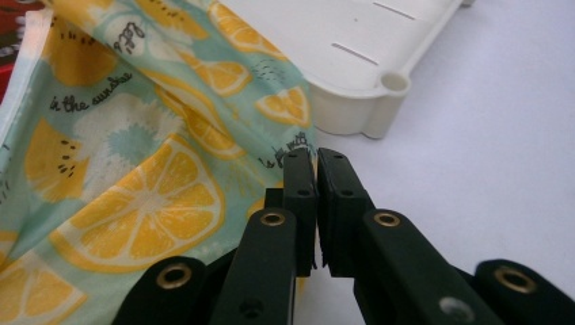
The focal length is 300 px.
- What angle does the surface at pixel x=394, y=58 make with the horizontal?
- 1°
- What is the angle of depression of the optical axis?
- 60°
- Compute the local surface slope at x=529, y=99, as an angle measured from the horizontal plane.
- 0°
